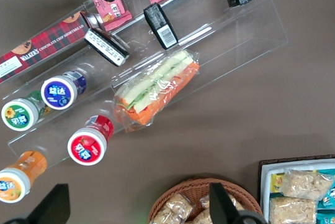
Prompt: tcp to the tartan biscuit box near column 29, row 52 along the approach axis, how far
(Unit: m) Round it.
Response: 0.29 m

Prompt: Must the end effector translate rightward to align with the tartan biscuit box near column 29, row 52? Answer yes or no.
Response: no

